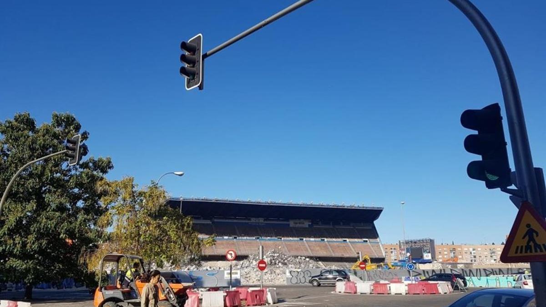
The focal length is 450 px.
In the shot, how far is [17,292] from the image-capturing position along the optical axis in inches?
1708

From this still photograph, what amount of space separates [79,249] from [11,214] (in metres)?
4.76

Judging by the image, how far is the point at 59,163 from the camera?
101ft

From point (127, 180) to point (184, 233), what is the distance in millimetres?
4455

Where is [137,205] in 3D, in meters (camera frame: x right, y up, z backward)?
(-7.61, -2.92, -25.11)

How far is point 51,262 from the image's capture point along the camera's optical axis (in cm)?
2906

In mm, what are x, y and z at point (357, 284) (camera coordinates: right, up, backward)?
(5992, -9271, -31703)

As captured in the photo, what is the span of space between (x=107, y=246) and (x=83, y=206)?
248 inches

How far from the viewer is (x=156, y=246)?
79.4 ft

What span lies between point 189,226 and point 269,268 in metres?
35.1

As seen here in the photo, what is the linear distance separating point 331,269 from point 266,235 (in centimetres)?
3511

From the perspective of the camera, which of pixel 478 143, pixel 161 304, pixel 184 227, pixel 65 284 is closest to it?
pixel 478 143

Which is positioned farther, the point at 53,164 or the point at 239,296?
the point at 53,164

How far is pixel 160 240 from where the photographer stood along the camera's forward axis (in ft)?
81.0

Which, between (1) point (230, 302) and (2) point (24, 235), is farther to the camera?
(2) point (24, 235)

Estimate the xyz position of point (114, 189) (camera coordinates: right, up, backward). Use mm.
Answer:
(-9011, -2068, -25375)

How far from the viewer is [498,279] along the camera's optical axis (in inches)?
1560

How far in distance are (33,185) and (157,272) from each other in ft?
70.3

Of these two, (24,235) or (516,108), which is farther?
(24,235)

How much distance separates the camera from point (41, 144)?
29.9 m

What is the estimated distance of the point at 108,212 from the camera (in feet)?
83.6

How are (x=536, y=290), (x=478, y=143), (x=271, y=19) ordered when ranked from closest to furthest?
(x=536, y=290) < (x=478, y=143) < (x=271, y=19)

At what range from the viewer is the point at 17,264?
1059 inches
